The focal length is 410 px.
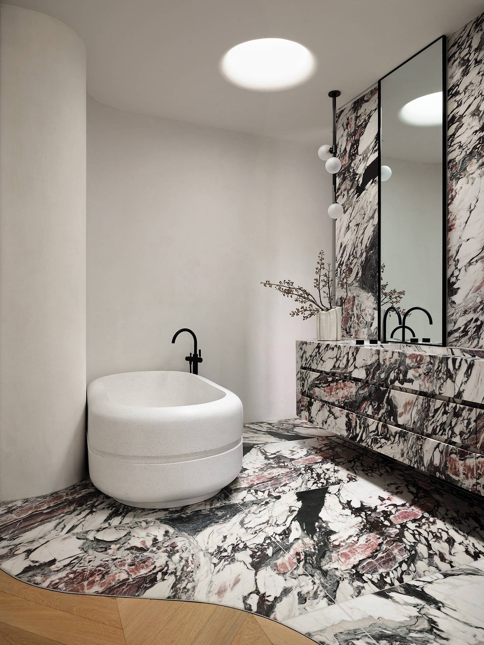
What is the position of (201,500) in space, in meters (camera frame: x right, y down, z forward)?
(-0.21, 0.92, 2.13)

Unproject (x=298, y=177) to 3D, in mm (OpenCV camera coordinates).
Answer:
(531, -1352, 3848)

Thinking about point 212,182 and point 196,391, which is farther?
point 212,182

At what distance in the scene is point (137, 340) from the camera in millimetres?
3262

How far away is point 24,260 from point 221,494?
1647mm

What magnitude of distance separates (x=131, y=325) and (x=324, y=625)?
2431 millimetres

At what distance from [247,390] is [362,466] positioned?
129 cm

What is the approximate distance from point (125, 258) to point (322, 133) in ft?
6.76

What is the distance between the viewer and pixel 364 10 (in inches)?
86.7

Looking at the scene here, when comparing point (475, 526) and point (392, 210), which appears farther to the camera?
point (392, 210)

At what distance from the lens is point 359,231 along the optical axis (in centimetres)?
316

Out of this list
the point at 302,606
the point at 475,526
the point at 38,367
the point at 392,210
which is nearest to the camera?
the point at 302,606

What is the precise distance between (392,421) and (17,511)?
1986 mm

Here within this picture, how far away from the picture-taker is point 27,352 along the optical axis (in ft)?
7.31

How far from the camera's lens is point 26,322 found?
7.29 ft

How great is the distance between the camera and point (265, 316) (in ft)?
12.3

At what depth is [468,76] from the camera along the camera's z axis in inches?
90.4

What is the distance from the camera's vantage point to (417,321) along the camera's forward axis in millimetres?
2615

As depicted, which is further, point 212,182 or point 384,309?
point 212,182

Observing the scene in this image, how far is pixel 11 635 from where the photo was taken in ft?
4.17

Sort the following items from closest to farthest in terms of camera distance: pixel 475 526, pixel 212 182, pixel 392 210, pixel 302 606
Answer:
pixel 302 606 < pixel 475 526 < pixel 392 210 < pixel 212 182

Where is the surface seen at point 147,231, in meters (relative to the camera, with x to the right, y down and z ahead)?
(-0.76, -0.73, 3.29)

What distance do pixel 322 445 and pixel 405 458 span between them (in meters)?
1.02
